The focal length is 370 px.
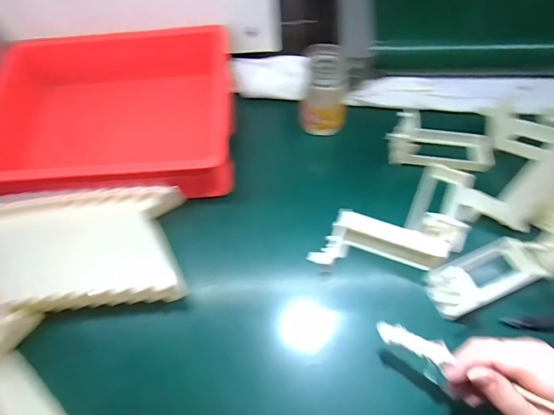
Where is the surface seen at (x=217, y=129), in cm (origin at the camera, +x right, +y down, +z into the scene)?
(-8.0, -10.4, 48.9)

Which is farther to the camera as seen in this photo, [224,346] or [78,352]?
[224,346]

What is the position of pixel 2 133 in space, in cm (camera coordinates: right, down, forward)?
(-37.4, -10.0, 49.7)

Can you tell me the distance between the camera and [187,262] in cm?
55.6

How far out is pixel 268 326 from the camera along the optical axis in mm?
570

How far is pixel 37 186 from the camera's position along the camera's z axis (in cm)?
48.5

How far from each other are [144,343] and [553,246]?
1.713ft

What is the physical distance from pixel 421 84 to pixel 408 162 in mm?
131

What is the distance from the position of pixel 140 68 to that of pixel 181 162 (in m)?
0.198

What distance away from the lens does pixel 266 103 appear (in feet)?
1.949

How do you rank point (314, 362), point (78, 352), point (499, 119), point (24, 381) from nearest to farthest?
1. point (24, 381)
2. point (78, 352)
3. point (499, 119)
4. point (314, 362)

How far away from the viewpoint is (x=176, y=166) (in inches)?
19.07

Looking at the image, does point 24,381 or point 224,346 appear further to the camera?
point 224,346

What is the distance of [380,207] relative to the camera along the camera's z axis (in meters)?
0.557

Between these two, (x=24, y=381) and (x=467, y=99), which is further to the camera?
(x=467, y=99)

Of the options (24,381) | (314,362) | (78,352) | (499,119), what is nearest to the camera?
(24,381)

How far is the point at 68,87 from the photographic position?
548 mm

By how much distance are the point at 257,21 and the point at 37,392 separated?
1.837ft

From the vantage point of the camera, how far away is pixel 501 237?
1.494ft

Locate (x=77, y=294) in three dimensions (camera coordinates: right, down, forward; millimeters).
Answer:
(-228, 100, 418)

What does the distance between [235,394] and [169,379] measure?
0.320ft

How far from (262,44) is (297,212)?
27.4 cm

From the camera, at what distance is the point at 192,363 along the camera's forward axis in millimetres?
523
